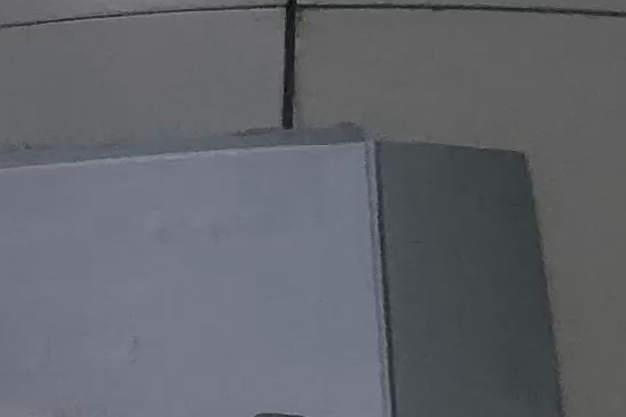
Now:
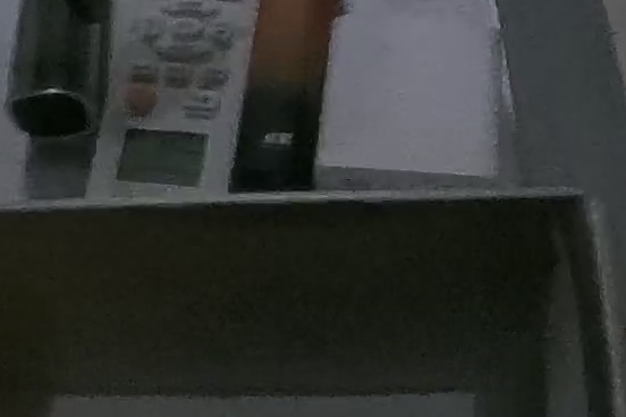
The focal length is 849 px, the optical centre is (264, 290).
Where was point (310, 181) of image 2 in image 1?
out of view
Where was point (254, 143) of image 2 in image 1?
out of view
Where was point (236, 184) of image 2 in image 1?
out of view
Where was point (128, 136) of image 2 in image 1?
out of view
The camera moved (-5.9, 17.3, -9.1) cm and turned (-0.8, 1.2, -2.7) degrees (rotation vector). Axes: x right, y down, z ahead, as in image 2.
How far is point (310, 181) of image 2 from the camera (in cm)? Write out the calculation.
In image 1: out of view, so can't triangulate
Estimated depth ≈ 25.8 cm
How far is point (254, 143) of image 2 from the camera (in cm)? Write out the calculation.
In image 1: out of view, so can't triangulate
Estimated depth ≈ 26.2 cm
